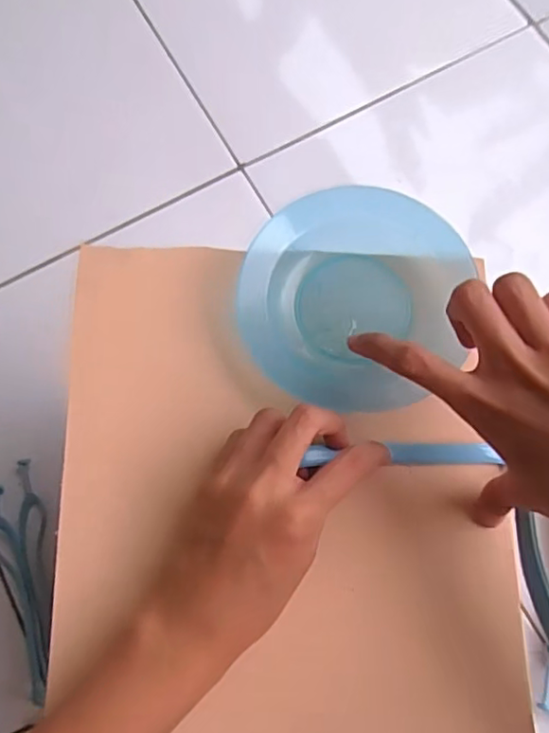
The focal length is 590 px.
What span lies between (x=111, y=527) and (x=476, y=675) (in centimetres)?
20.0

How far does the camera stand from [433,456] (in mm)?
312

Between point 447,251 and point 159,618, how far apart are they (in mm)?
242

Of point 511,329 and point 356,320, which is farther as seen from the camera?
point 356,320

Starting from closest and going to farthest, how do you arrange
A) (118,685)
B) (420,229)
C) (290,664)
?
(118,685)
(290,664)
(420,229)

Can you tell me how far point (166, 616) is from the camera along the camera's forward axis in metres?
0.268

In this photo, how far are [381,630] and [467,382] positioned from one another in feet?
0.446

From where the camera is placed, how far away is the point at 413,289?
13.40 inches

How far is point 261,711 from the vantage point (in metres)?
0.287

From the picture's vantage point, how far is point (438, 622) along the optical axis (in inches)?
11.58

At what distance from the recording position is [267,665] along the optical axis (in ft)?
0.960

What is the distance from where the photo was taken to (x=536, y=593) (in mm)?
274

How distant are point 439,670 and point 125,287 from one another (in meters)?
0.263

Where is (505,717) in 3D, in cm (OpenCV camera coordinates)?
(11.0, 16.6, 27.7)

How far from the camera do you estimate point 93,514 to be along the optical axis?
0.317 metres

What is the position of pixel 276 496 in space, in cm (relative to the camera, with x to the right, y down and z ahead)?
(0.1, 5.9, 26.8)

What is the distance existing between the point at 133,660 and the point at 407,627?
0.135 metres

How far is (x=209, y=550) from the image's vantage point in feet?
0.893

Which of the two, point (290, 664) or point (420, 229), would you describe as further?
point (420, 229)

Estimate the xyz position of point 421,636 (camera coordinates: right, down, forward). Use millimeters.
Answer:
(74, 136, 294)

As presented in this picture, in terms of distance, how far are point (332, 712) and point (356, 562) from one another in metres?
0.072

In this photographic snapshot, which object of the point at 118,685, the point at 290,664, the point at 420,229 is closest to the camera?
the point at 118,685

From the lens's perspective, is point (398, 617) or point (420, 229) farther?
point (420, 229)
